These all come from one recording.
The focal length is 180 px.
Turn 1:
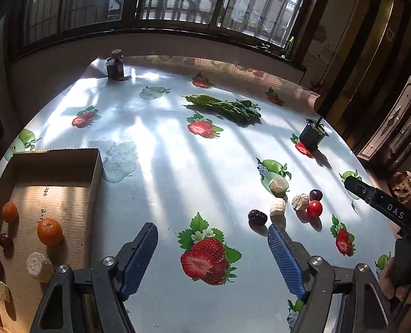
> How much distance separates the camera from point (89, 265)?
Point (89, 265) has a depth from the camera of 140 mm.
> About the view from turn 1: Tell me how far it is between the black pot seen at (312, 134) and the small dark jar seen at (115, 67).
distance from the black pot seen at (312, 134) to the small dark jar seen at (115, 67) is roughly 599 mm
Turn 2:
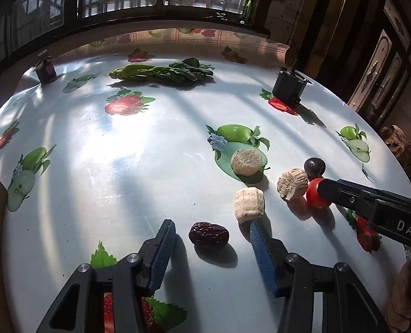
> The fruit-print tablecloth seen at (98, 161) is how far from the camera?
The fruit-print tablecloth seen at (98, 161) has a depth from the camera of 151 mm.
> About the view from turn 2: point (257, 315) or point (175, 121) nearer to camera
Checking point (257, 315) against point (175, 121), the one with less depth is point (257, 315).
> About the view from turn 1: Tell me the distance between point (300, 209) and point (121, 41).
Between point (300, 209) and point (121, 41), the distance is 1299 mm.
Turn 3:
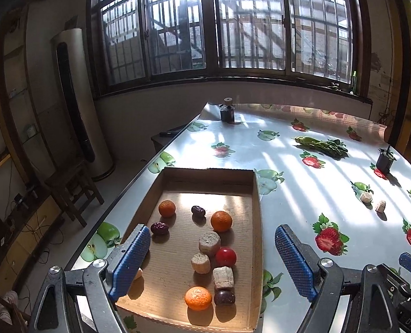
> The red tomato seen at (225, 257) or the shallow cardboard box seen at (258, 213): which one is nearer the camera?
From the camera's viewpoint, the closer of the red tomato seen at (225, 257) and the shallow cardboard box seen at (258, 213) is the red tomato.
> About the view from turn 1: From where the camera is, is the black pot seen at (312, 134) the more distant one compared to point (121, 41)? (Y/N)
N.
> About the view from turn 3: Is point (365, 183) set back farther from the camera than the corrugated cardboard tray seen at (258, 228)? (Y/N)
Y.
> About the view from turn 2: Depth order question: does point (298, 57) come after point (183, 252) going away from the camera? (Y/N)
Y.
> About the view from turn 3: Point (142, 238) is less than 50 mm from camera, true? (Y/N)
N.
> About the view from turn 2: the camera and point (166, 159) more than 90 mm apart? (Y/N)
Y.
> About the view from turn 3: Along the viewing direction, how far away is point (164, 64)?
The distance from the camera to point (164, 64) is 1441 mm.
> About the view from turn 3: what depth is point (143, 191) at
From where the picture was taken, point (143, 191) is about 360 mm away.
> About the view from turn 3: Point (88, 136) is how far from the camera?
Point (88, 136) has a depth from the camera of 1482 mm.
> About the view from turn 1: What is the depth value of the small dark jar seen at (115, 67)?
The small dark jar seen at (115, 67) has a depth from the camera of 439 mm.
